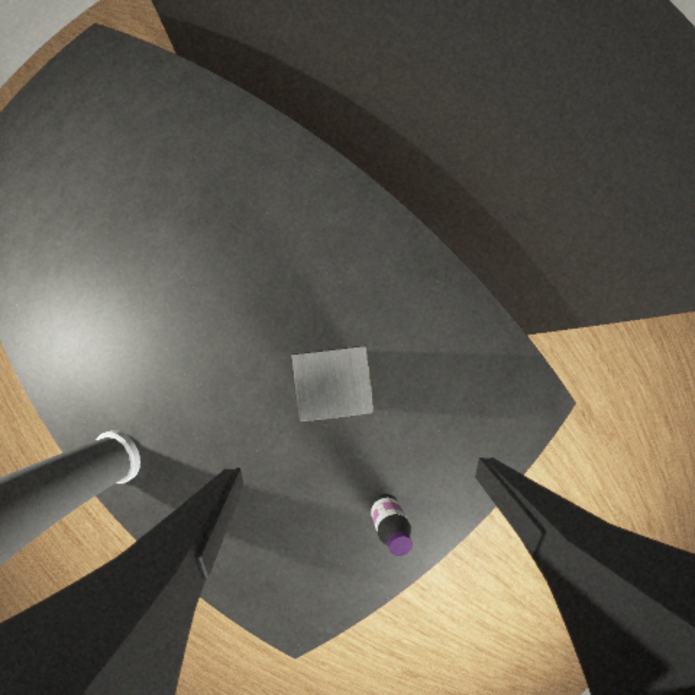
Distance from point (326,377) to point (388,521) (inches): 9 in
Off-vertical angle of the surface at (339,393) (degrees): 90 deg
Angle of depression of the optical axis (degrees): 85 deg
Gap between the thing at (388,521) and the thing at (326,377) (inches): 6 in
